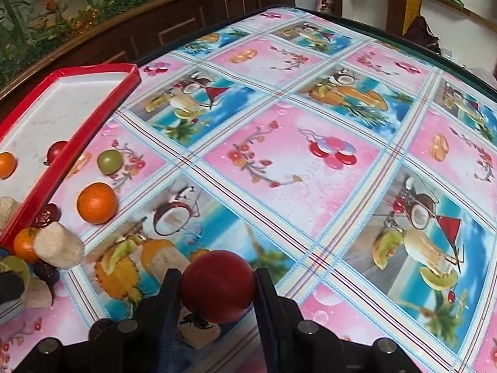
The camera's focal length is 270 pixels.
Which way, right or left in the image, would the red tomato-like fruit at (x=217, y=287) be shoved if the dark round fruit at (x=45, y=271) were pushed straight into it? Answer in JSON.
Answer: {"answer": "right"}
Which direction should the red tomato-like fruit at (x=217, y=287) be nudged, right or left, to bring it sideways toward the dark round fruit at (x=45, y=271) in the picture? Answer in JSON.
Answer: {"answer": "left"}
